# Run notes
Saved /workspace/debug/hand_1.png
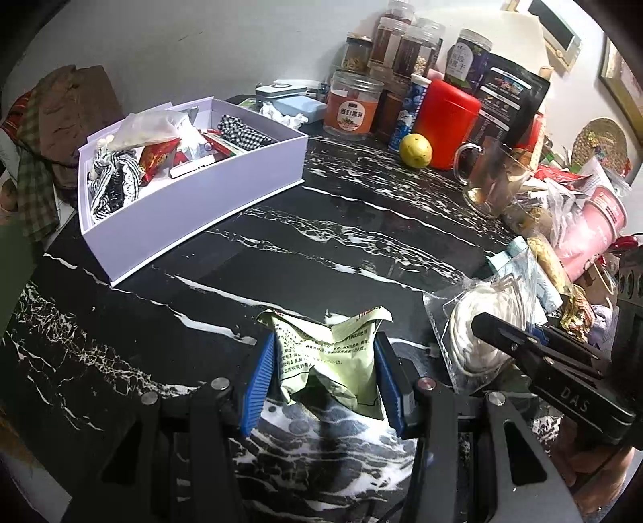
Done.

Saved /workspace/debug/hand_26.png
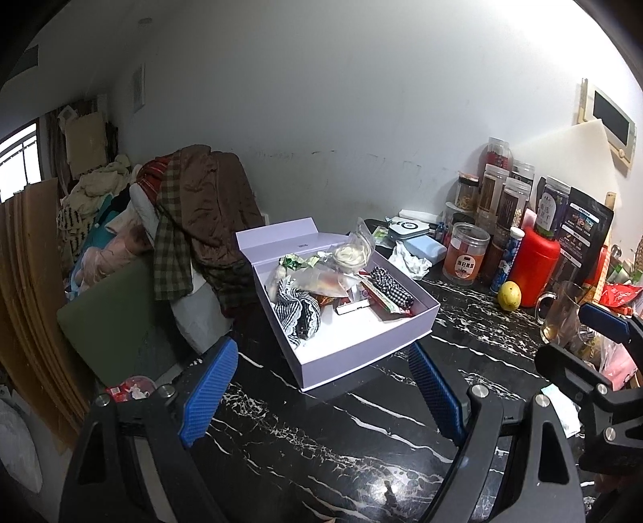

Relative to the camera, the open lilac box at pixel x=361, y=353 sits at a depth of 29.2 cm.
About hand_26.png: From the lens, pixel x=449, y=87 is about 43.4 cm away.
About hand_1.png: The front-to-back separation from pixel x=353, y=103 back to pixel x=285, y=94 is 6.6 cm.
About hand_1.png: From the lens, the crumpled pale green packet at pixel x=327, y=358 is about 10.4 cm away.
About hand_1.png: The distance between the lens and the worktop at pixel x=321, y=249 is 20.9 cm.
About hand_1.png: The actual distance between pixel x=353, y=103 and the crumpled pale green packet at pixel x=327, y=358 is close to 36.6 cm.
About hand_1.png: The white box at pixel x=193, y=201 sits 17.1 cm from the camera.
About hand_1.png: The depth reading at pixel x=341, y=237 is 22.2 cm.
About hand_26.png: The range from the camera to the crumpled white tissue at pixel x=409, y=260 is 52.1 cm.
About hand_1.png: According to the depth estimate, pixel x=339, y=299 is 18.2 cm from the camera.
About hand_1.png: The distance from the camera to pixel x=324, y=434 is 12.3 cm.
